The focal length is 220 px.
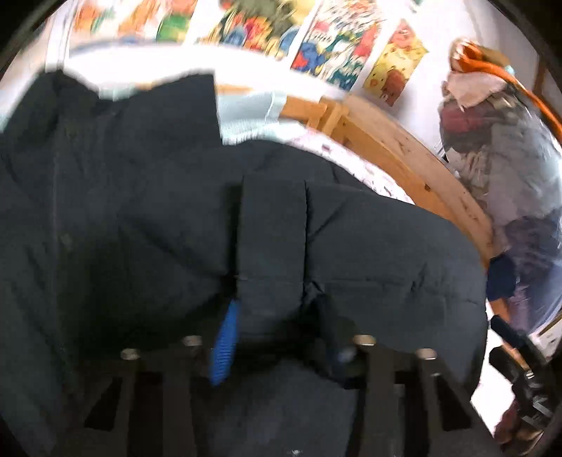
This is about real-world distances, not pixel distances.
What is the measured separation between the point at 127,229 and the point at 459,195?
591mm

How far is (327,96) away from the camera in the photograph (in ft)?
1.821

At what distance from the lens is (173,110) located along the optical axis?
136mm

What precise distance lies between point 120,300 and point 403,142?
2.039 feet

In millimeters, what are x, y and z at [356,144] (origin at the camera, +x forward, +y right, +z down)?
(539, 222, -283)

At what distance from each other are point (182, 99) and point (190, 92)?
0.040ft

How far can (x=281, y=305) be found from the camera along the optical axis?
0.375 ft

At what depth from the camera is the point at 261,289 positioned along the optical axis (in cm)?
11.4

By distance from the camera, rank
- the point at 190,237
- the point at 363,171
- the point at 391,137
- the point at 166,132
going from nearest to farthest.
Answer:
the point at 190,237, the point at 166,132, the point at 363,171, the point at 391,137

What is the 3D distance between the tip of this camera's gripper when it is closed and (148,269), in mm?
79

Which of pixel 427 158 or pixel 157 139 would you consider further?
pixel 427 158

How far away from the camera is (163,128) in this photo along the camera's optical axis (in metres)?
0.133

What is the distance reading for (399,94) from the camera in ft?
2.129

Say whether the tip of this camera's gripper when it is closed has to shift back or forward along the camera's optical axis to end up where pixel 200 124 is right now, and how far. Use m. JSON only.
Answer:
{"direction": "forward", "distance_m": 0.022}

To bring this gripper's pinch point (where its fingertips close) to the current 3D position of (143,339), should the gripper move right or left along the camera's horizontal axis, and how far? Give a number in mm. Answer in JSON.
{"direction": "left", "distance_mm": 68}

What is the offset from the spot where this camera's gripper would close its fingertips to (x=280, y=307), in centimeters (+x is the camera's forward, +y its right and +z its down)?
(-1.6, 0.1, -0.1)

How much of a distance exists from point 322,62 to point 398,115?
0.529 m

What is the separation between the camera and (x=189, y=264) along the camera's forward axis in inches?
4.44

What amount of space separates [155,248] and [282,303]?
7.8 centimetres

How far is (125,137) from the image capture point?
0.117 m

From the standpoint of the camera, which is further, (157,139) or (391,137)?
(391,137)

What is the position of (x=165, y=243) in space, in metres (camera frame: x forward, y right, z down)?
(0.112, -0.063, -0.001)

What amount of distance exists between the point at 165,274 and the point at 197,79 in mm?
175

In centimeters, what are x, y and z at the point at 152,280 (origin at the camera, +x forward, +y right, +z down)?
(10.3, -6.8, 1.9)

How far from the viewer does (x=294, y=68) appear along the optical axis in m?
0.432

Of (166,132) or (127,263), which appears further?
(166,132)

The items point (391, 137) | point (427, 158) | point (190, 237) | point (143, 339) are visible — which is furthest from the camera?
point (391, 137)
